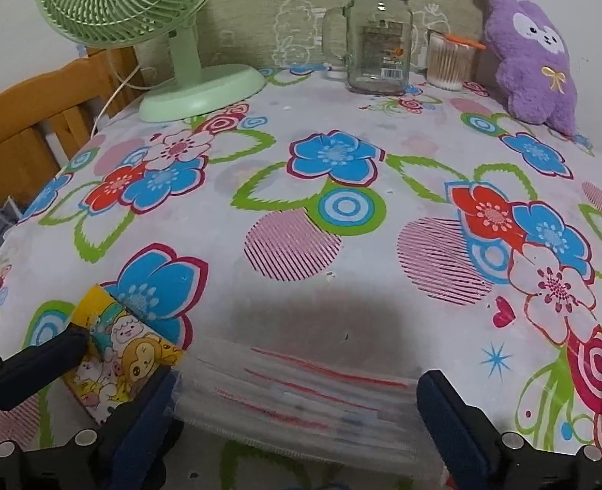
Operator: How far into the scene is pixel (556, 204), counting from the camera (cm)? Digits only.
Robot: 19.5
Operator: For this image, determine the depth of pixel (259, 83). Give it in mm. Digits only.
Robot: 367
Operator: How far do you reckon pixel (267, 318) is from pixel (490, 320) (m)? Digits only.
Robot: 0.109
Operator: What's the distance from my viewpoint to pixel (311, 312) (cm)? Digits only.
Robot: 14.4
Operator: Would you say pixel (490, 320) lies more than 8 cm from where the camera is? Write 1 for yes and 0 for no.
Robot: 1
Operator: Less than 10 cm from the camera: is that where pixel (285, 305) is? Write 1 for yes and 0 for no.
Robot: 0
